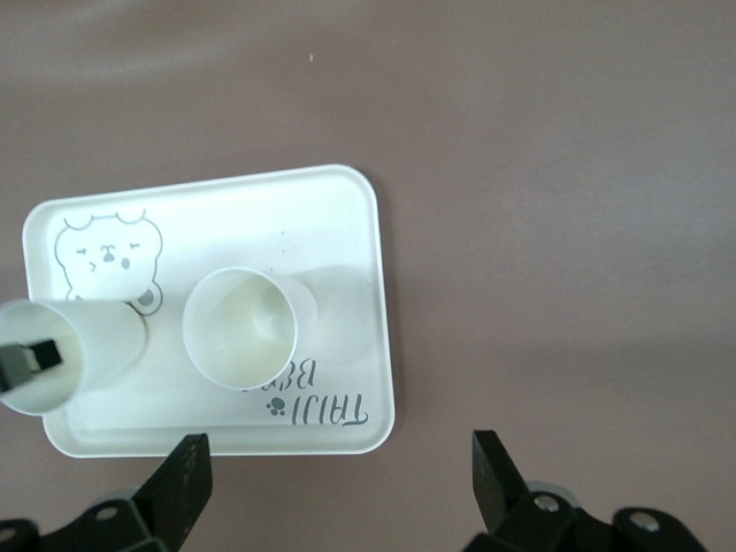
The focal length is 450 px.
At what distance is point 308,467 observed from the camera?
0.359 m

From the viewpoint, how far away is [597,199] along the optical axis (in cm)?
31.6

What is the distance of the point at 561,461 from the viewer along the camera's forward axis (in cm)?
32.8

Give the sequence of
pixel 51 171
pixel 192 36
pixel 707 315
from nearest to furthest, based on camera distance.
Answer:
1. pixel 707 315
2. pixel 192 36
3. pixel 51 171

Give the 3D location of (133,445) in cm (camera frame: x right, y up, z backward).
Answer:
(-20.3, -14.4, -37.9)

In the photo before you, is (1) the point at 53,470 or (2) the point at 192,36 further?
(1) the point at 53,470

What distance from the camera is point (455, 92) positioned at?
1.077ft

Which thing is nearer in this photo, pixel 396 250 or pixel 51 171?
pixel 396 250

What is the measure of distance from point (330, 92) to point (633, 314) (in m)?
0.278

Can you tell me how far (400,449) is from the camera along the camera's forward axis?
1.138 feet

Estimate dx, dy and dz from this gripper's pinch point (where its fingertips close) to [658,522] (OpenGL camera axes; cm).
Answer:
(7.1, 0.8, 7.1)

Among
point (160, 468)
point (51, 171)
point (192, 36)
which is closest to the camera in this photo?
point (160, 468)

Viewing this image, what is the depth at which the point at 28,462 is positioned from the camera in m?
0.401

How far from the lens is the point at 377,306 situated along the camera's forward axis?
0.342 metres

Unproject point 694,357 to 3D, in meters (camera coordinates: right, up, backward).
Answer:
(0.228, -0.056, -0.311)

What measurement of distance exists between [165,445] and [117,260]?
0.162 m

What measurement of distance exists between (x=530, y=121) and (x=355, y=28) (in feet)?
0.491

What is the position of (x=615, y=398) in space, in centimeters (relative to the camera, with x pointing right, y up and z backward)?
(17.8, -8.7, -32.0)

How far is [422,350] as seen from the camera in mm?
341

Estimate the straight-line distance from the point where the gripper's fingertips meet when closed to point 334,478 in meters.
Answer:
0.219

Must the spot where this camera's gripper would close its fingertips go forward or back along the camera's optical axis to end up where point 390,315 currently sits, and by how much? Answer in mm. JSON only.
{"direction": "forward", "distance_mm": 180}

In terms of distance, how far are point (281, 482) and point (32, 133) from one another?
1.212 feet

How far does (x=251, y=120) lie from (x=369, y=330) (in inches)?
7.55

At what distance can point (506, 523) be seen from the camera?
3.83 inches

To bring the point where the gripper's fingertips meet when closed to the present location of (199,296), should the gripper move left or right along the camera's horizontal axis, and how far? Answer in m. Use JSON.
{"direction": "left", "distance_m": 0.100}

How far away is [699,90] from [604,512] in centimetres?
30.7

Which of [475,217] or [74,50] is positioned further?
[74,50]
